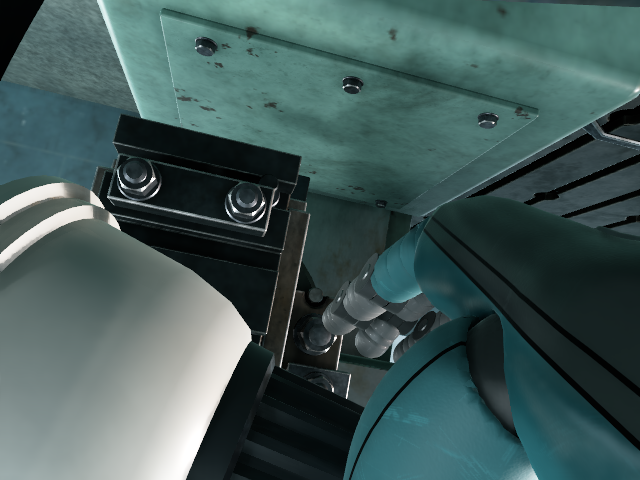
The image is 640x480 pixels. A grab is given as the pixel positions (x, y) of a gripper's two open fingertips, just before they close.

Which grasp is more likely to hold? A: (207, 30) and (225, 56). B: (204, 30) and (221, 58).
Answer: B

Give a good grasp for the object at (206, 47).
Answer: [[186, 37], [226, 50]]

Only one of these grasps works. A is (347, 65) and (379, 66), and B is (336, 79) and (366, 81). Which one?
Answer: B

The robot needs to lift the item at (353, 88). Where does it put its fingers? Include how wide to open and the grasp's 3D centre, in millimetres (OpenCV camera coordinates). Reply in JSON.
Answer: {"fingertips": [[333, 79], [370, 85]], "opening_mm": 43, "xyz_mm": [37, -182, 614]}

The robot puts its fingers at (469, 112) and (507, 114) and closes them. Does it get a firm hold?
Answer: No

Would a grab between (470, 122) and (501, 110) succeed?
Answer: Yes

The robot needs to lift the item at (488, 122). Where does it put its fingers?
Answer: [[469, 117], [506, 119]]

